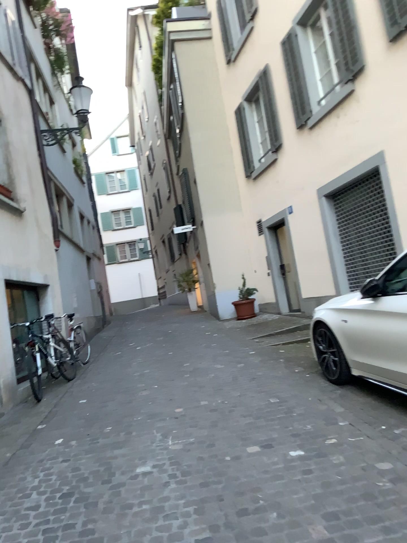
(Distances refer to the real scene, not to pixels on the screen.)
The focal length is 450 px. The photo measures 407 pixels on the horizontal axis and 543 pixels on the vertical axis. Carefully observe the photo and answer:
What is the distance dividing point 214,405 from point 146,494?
168cm

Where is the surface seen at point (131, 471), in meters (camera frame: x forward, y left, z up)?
(3.19, 0.51, -1.46)

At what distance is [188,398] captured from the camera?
478 cm

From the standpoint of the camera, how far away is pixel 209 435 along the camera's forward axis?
3.68m

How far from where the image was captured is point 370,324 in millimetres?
3639

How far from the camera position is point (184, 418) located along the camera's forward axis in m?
4.19

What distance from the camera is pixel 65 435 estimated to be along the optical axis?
4.14 meters

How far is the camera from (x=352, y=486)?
2.61m

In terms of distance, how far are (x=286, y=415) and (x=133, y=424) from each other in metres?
1.41

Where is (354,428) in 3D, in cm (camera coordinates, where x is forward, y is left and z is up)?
(340, -115, -123)

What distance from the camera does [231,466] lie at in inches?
120

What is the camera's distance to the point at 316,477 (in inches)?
109

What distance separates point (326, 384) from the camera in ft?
15.0

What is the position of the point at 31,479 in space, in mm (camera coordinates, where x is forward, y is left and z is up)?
(3295, 1253, -1568)
